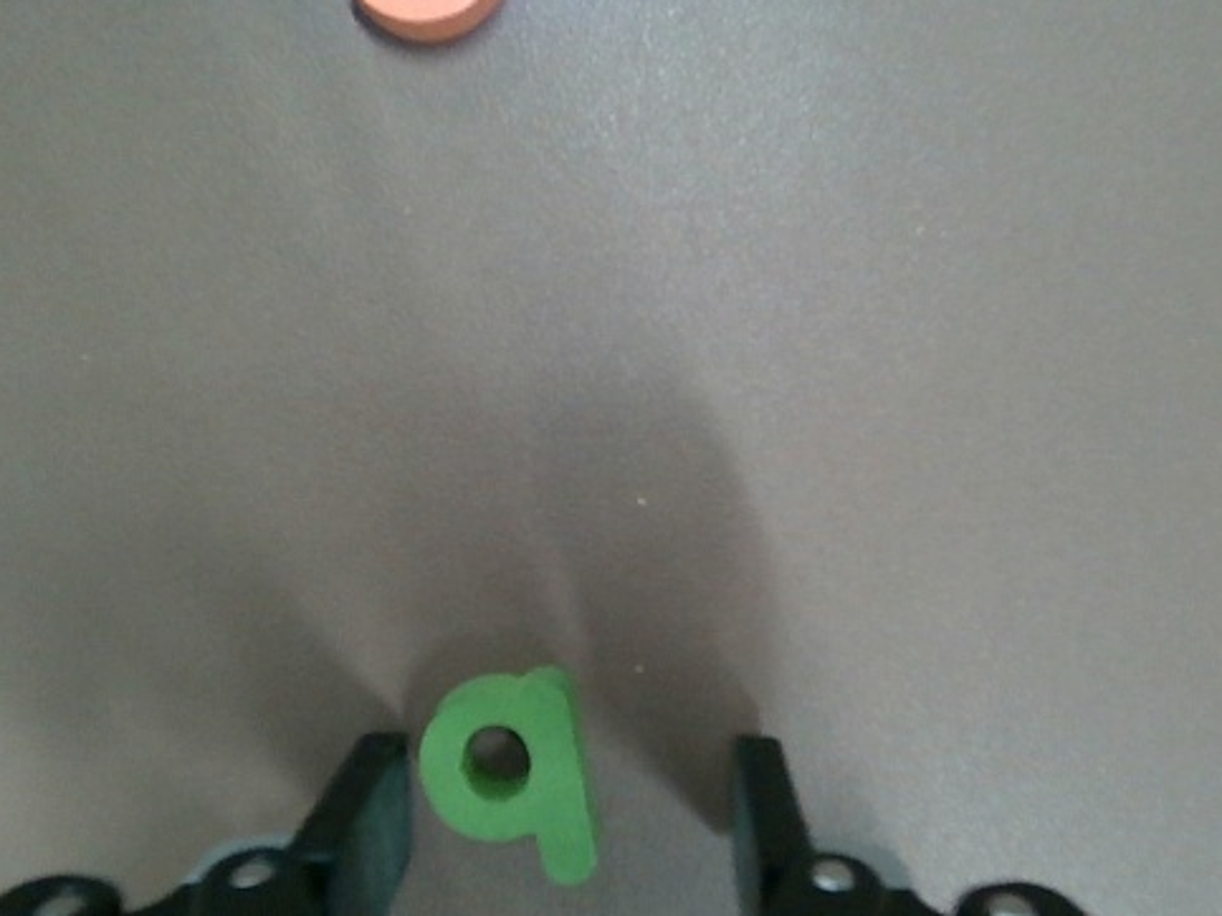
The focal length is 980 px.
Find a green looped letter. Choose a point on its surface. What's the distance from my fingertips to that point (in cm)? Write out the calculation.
Where the fingertips would meet: pixel (579, 790), depth ≈ 16.4 cm
Green looped letter: pixel (489, 808), depth ≈ 14.8 cm
Forward = object depth − fingertip depth = 14.8 − 16.4 = -1.6 cm
Right of the fingertips ≈ -1.3 cm
Down from the fingertips ≈ -0.3 cm
Straight-line distance = √(forward² + right² + down²) = √((-1.6)² + (-1.3)² + (-0.3)²) = 2.1 cm
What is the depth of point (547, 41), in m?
0.149
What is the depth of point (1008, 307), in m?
0.157
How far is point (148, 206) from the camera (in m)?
0.147
